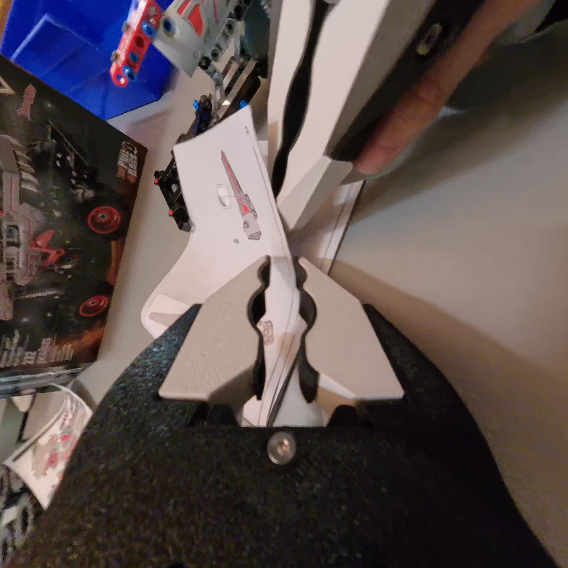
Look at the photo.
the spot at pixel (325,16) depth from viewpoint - 8.6 centimeters
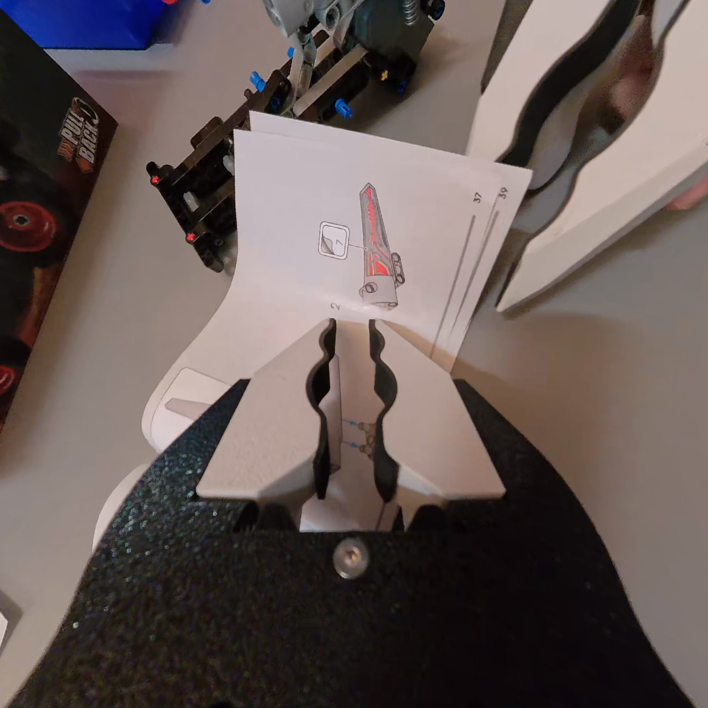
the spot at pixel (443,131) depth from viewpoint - 16.8 centimeters
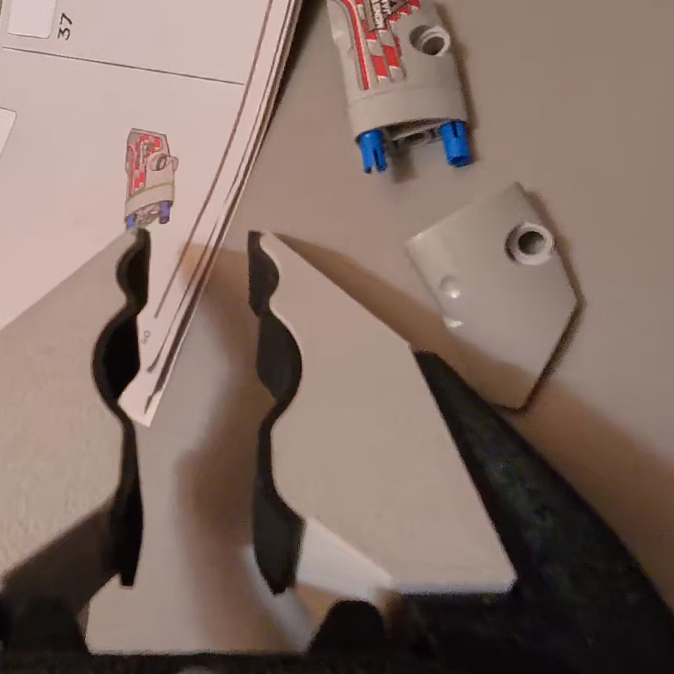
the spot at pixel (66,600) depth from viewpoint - 6.6 centimeters
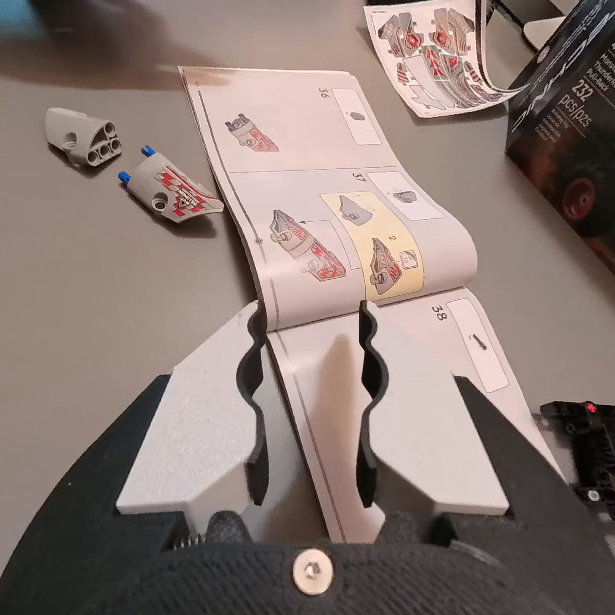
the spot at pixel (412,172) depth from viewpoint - 24.6 centimeters
